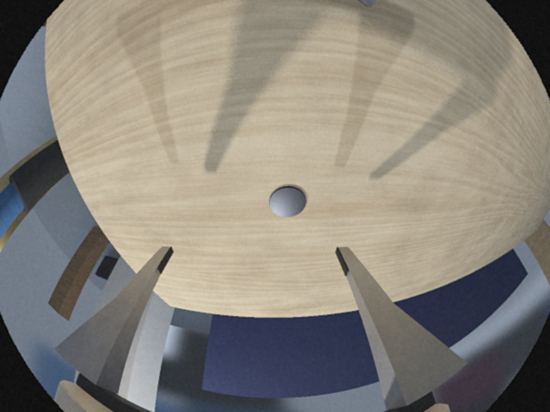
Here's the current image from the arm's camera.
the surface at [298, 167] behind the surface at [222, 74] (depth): 1.3 inches
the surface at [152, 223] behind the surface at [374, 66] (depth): 2.7 inches
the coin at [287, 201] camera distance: 4.6 inches
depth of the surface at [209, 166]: 4.1 inches
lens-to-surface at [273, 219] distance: 5.1 inches
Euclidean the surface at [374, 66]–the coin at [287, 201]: 3.8 inches
